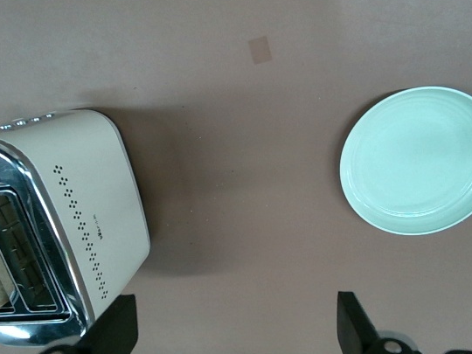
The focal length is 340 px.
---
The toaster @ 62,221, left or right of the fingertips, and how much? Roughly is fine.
Should be 19 cm to the left.

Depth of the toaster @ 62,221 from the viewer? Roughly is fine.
The depth is 34 cm.

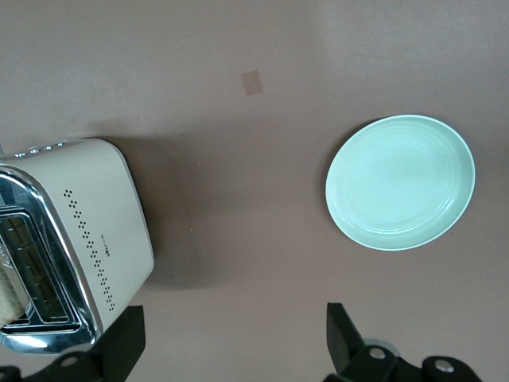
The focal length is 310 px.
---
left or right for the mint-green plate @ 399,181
Right for the mint-green plate @ 399,181.

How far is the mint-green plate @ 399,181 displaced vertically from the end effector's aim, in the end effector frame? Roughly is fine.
Estimate: 6 cm up.

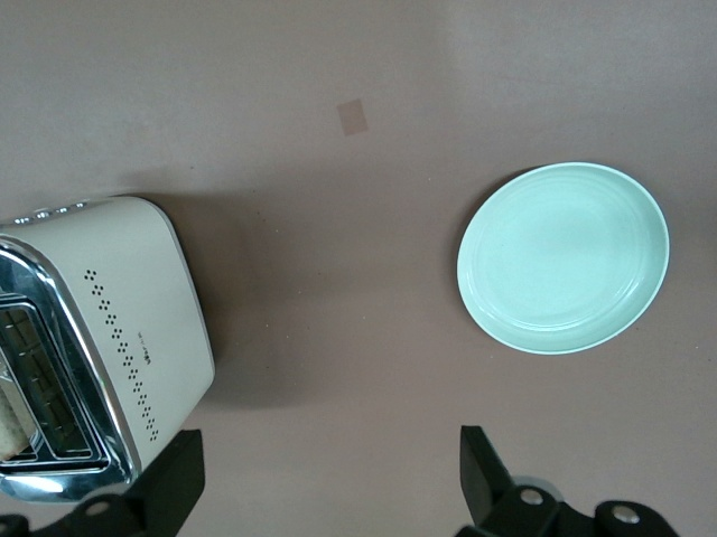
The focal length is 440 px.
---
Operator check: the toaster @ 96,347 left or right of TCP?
Left, as far as I can tell.

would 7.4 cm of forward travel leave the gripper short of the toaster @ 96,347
Yes.

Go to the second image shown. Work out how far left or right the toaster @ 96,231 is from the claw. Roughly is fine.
I'd say 19 cm to the left.

